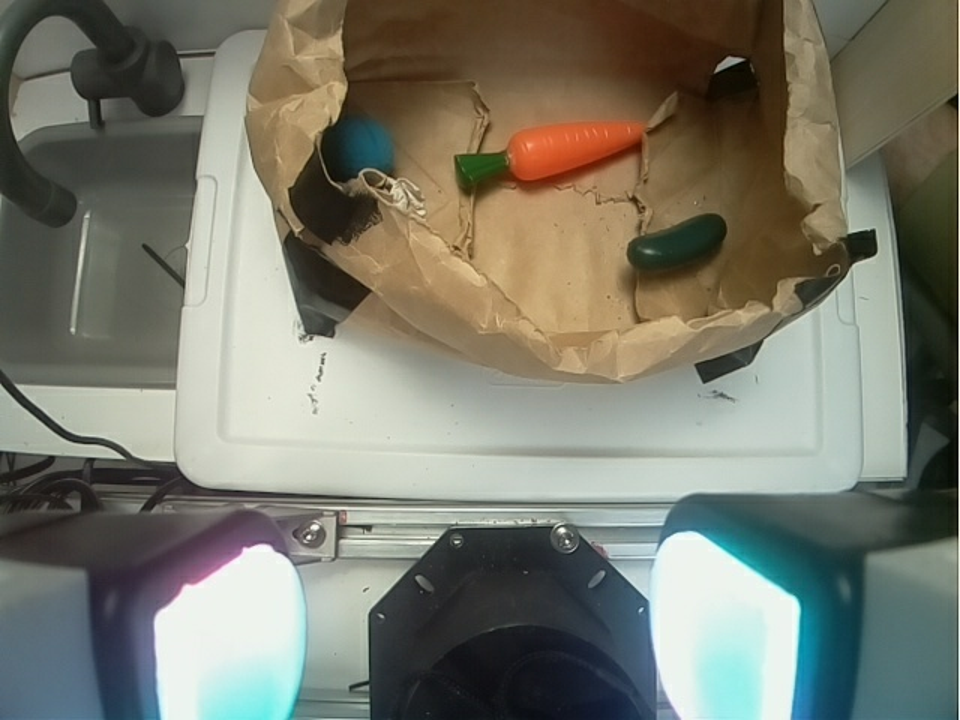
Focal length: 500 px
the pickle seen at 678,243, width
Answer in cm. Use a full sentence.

The breadth of the pickle seen at 678,243 is about 2.3 centimeters.

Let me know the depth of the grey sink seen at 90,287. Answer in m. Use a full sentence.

In camera coordinates, the grey sink seen at 90,287 has a depth of 0.347 meters.

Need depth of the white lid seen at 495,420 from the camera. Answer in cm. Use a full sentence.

Looking through the camera, the white lid seen at 495,420 is about 27.6 centimeters away.

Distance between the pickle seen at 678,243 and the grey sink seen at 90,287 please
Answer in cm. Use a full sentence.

Taking depth into account, the pickle seen at 678,243 and the grey sink seen at 90,287 are 39.6 centimeters apart.

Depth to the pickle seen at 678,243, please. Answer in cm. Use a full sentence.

Seen from the camera, the pickle seen at 678,243 lies at a depth of 25.8 centimeters.

